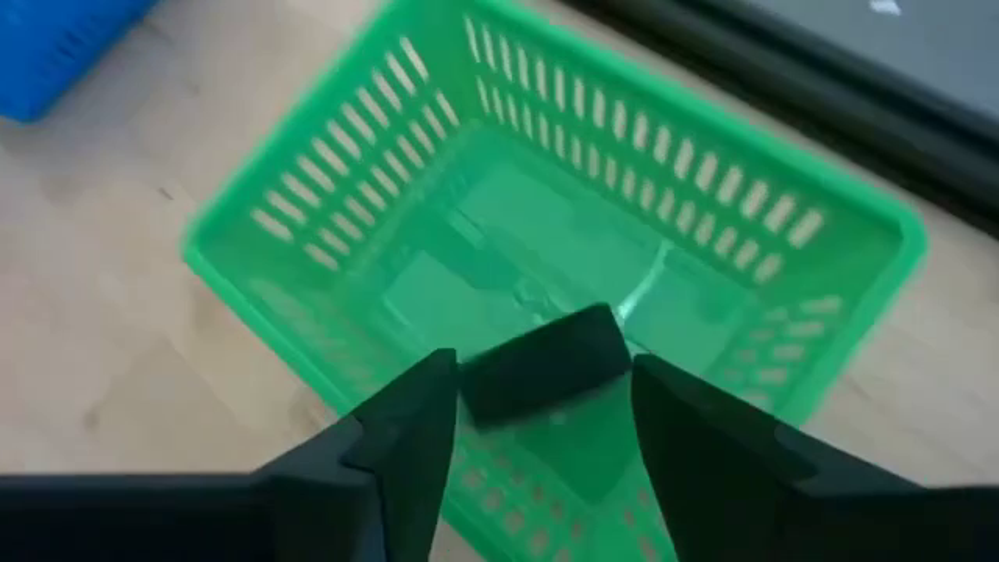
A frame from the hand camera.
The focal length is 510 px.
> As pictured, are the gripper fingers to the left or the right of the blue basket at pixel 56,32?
Right
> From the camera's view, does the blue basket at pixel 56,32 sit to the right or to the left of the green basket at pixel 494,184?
Left
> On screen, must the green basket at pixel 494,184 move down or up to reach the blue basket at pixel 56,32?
Up
